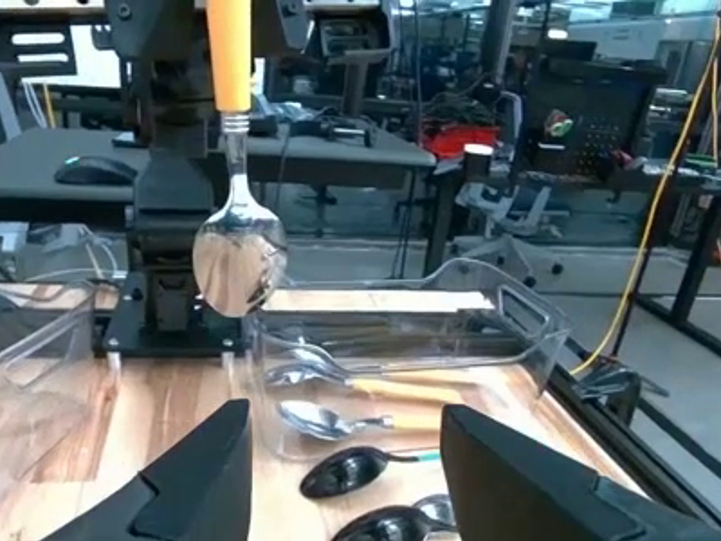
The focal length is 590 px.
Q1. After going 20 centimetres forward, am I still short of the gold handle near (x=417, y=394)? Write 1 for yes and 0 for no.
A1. 1

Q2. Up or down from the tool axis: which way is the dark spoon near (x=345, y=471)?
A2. down

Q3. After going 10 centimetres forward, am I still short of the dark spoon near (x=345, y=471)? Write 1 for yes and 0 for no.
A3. 1

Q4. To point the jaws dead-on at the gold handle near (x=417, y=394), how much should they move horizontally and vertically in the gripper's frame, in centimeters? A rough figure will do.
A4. 9 centimetres to the right, 19 centimetres down

